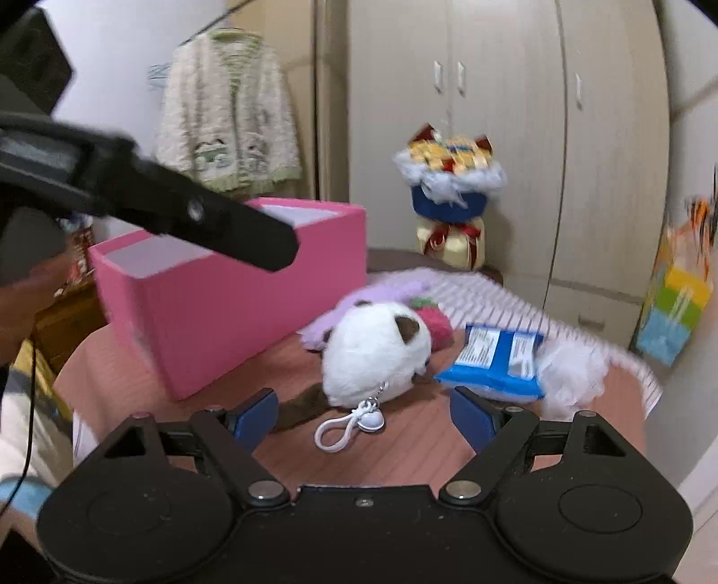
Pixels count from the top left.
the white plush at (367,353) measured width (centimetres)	8
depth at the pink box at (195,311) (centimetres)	24
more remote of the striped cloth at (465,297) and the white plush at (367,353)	striped cloth
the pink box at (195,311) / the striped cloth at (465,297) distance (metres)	0.33
